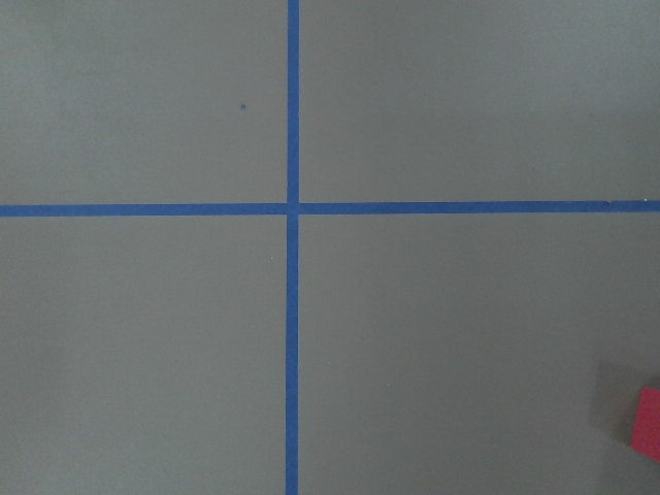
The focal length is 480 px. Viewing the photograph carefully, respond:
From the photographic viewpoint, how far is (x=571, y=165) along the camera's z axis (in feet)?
1.338

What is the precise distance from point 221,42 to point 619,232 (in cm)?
38.1

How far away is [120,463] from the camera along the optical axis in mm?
395

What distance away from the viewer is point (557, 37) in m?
0.419

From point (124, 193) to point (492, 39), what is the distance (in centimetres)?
34.9

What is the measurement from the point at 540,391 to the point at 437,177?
0.641 ft

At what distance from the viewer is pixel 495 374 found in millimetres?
393

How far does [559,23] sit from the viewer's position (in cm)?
42.0

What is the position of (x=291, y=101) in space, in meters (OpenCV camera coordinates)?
(-0.034, -0.130, 0.419)

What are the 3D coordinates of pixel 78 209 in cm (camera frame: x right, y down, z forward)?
(-21.7, -3.4, 41.4)

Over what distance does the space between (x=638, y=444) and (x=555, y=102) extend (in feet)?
0.943

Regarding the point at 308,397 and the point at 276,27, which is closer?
the point at 308,397

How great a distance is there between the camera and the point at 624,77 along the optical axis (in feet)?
1.358

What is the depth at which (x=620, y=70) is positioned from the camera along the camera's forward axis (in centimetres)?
41.5

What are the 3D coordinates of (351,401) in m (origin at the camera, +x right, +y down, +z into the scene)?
(0.017, 0.125, 0.394)

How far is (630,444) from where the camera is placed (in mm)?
385

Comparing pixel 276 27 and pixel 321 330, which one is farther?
pixel 276 27

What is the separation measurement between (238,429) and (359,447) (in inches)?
3.94

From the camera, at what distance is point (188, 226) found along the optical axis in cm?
41.1

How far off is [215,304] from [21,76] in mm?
272
